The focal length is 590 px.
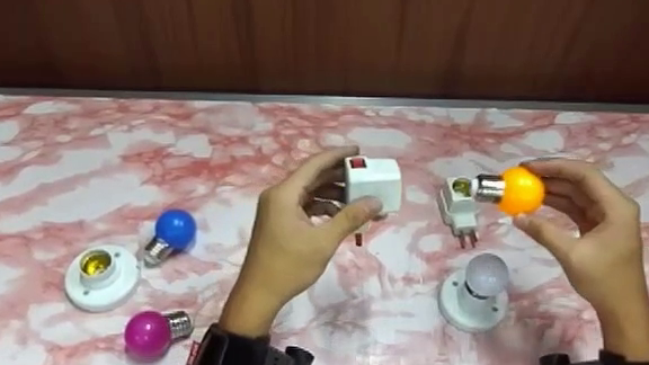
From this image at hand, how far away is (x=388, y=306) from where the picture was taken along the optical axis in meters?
0.637

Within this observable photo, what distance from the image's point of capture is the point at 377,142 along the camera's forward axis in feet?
2.577

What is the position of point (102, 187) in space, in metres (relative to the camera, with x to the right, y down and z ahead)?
(-0.265, 0.007, 0.732)

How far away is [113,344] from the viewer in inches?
23.84

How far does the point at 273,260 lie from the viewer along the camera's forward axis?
45.9 centimetres

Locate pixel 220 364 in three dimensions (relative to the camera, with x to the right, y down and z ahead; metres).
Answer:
(-0.076, 0.133, 0.434)

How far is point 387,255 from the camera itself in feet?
2.227

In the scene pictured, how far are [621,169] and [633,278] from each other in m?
0.376

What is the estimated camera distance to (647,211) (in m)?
0.730

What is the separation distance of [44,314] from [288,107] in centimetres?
39.5

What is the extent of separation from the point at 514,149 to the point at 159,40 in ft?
1.623

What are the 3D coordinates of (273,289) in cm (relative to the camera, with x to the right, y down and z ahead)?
(-3.9, 8.2, 45.4)

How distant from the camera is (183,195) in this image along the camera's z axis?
0.728 metres

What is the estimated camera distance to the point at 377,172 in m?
0.488

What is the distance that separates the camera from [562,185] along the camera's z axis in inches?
20.53
